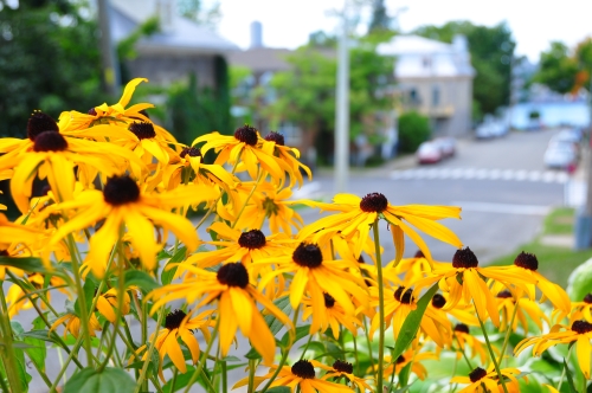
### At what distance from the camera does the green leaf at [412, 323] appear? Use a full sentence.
In camera coordinates, the green leaf at [412, 323] has a depth of 64 centimetres.

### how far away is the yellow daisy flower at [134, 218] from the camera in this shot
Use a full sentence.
From where the picture was taken, the yellow daisy flower at [134, 218] is about 62 centimetres away.

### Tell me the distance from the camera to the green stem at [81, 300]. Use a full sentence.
The distance between the lens and the green stem at [81, 300] is 62 centimetres.

